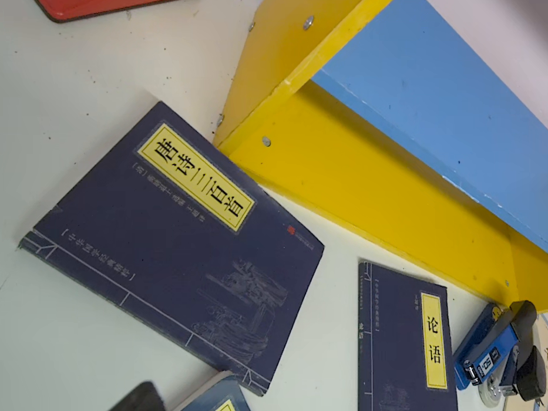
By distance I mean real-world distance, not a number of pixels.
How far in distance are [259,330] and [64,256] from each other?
0.474 ft

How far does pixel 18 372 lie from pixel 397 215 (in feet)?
1.199

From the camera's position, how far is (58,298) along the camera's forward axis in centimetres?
28.2

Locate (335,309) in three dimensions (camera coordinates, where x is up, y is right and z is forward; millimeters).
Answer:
(-95, 63, 390)

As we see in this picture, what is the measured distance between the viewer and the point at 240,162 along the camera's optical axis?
375 mm

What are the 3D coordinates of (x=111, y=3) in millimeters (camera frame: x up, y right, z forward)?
(155, -128, 344)

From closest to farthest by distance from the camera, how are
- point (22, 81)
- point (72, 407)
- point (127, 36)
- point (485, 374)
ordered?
1. point (72, 407)
2. point (22, 81)
3. point (127, 36)
4. point (485, 374)

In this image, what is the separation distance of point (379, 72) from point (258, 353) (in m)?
0.230

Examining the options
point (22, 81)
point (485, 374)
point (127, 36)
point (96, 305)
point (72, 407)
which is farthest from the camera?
point (485, 374)

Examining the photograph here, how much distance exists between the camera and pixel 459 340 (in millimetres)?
473

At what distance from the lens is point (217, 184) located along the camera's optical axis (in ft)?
1.163

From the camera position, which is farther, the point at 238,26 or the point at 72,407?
the point at 238,26

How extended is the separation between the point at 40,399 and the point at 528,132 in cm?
52.2

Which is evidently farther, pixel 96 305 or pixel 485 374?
pixel 485 374

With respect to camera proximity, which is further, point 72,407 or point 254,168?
point 254,168

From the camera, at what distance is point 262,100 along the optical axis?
29.8 centimetres

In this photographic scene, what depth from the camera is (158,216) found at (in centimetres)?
32.3

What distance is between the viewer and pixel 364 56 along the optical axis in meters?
0.297

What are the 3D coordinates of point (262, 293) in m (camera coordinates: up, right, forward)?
(-0.068, -0.006, 0.345)

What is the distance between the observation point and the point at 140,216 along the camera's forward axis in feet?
1.037

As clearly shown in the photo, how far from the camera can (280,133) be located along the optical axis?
1.351ft

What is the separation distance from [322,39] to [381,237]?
0.258 meters

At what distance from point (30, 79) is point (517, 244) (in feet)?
2.127
